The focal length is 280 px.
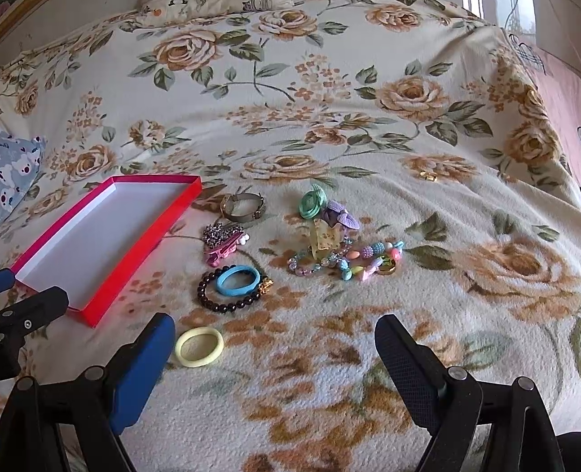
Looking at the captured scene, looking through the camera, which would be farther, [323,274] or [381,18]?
[381,18]

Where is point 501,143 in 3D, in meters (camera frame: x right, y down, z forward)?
(0.466, -0.202, 0.451)

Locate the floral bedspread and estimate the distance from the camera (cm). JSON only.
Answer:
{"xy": [469, 210], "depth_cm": 29.8}

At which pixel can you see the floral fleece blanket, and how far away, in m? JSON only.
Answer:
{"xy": [357, 111], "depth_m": 0.585}

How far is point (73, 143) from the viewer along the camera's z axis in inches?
21.59

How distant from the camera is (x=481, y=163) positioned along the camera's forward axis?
1.487 ft

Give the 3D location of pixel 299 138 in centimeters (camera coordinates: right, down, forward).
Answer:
(2.0, -19.2, 52.8)

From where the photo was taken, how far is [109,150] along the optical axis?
566mm

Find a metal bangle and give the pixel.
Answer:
[244,206]

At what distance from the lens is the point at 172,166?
1.703ft

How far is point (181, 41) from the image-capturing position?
51.7 centimetres

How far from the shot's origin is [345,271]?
24.0 cm

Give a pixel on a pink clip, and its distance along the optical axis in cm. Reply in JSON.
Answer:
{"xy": [222, 251], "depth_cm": 28.4}

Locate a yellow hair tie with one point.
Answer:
(199, 346)

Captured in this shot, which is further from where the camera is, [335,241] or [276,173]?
[276,173]

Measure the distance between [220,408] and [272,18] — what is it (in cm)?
74.8

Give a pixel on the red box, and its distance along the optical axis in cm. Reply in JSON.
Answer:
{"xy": [141, 241], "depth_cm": 28.3}

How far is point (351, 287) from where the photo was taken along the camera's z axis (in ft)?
0.76

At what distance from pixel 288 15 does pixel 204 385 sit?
2.440ft

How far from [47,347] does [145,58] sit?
2.162 feet

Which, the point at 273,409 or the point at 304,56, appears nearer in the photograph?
the point at 273,409

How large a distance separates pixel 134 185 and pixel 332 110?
45.3cm

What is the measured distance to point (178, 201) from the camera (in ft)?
1.19
